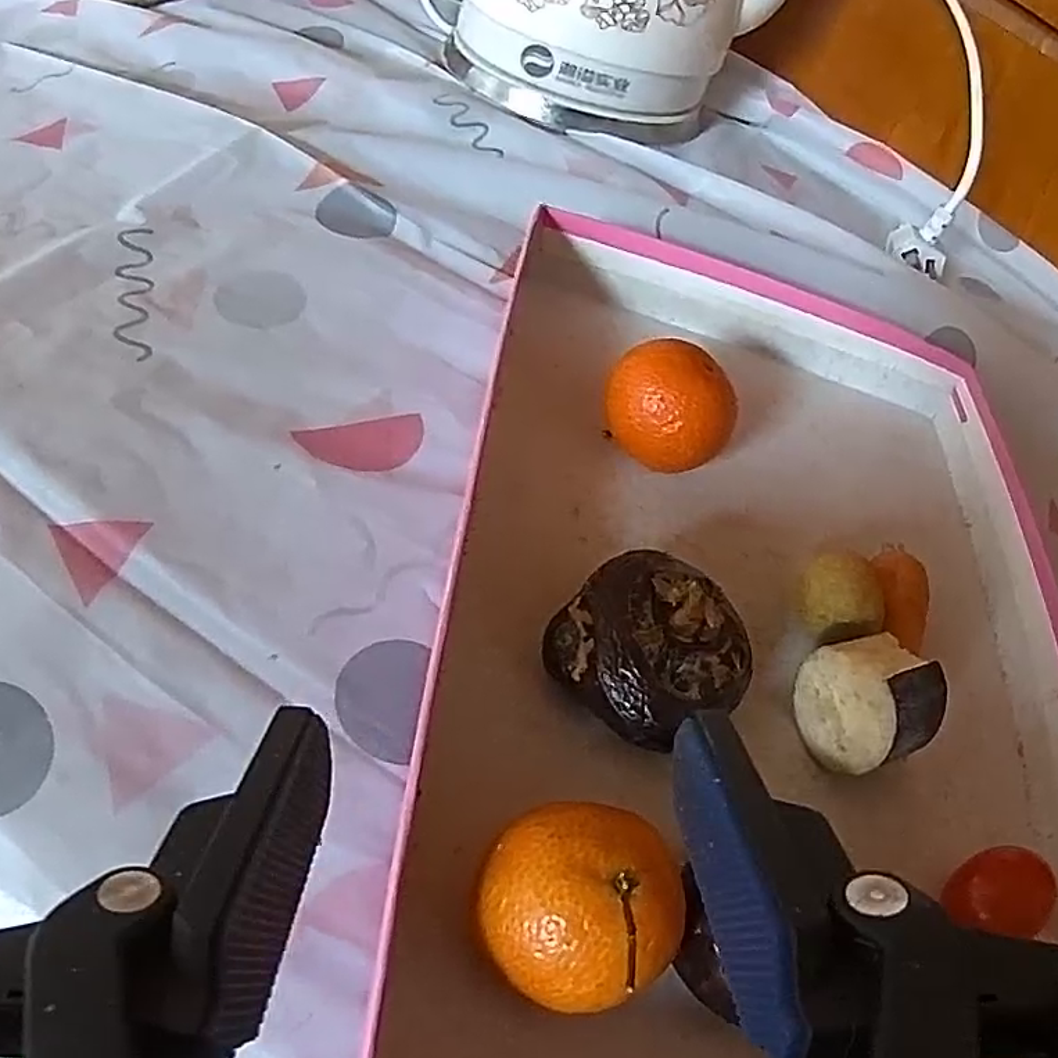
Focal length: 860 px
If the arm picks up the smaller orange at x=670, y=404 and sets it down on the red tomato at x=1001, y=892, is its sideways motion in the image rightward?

yes

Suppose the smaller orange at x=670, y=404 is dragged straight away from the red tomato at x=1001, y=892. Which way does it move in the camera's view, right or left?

left

